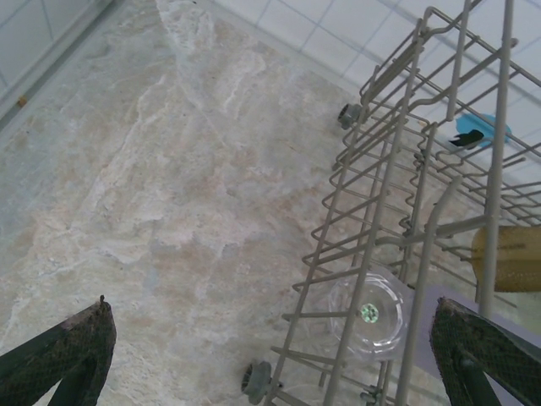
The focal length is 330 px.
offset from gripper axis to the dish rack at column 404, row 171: Right: 7.3 in / down: 3.9 in.
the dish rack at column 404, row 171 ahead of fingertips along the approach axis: 14.3 in.
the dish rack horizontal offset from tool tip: Right: 7.3 in.
